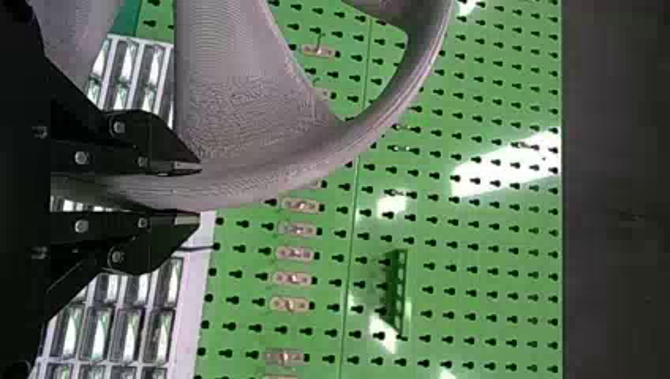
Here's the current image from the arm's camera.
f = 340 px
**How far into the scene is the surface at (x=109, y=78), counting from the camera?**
The surface at (x=109, y=78) sits about 21.2 in away.

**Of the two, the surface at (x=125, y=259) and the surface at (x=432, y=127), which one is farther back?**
Looks like the surface at (x=432, y=127).

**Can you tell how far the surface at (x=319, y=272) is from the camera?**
Roughly 27.4 in.

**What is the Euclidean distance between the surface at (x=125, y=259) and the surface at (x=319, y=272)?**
Close to 23.5 in.

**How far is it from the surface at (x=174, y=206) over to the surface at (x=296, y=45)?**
Looks like 28.0 in.

